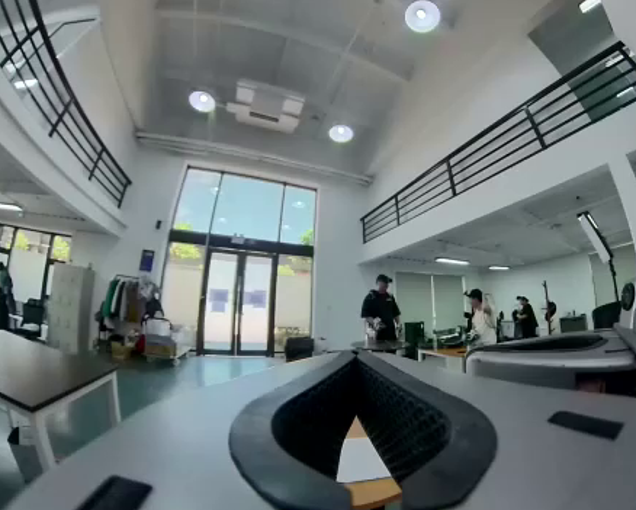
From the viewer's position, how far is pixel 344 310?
4.931 meters

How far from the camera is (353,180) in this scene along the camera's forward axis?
5568mm

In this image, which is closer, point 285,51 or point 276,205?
point 285,51

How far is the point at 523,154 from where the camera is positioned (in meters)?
1.838

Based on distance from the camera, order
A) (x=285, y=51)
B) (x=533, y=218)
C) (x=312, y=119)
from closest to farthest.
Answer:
(x=533, y=218), (x=285, y=51), (x=312, y=119)

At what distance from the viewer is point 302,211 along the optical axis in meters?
5.392

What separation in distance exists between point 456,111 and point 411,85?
5.228 ft

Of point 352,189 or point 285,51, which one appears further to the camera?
point 352,189

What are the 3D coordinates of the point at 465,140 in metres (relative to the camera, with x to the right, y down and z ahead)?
(2.209, -1.778, 2.641)

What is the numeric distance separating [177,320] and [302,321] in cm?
264.1

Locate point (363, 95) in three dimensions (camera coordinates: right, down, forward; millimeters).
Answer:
(900, -3500, 4051)

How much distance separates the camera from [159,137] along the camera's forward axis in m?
3.936

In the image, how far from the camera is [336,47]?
3081 mm

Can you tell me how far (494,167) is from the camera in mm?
2262

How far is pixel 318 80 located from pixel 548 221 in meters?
5.054

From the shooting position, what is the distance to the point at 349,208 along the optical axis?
5.525m

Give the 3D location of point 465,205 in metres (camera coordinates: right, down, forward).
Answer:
(1.992, -0.676, 2.530)

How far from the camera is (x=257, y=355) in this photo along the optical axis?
4.503m

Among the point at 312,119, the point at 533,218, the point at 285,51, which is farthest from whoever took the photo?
the point at 312,119

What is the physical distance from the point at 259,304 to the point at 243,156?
10.958 feet

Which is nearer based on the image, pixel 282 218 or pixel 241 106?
pixel 241 106

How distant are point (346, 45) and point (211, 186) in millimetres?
4111

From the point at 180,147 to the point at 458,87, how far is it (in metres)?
5.582
